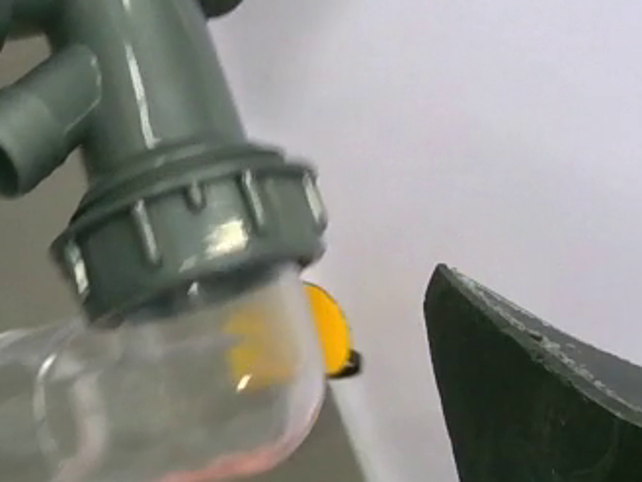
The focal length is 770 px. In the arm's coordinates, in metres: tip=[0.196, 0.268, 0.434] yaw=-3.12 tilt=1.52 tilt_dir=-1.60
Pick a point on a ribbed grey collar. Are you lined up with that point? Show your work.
Ribbed grey collar: pixel (188, 233)
Spot straight below the gripper: (77, 353)
Offset right in the image ≈ 0.003 m
Offset up in the image ≈ 0.017 m
Image right, in the arm's axes = (cos(yaw), sin(yaw)) = (cos(-3.12), sin(-3.12)) = (-1.000, -0.022)
Image up, in the arm's axes = (-sin(yaw), cos(yaw)) = (0.022, -1.000)
Move = offset right · image right + offset up · image up = 0.003 · (-1.000, -0.022) + 0.017 · (0.022, -1.000) = (-0.003, -0.017) m
Target = tip + move = (0.196, 0.268) + (-0.003, -0.017) = (0.193, 0.251) m
Distance to move = √((-0.003)² + (-0.017)²) = 0.017 m
Lined up (within 0.02 m)? 0.017 < 0.02, so yes
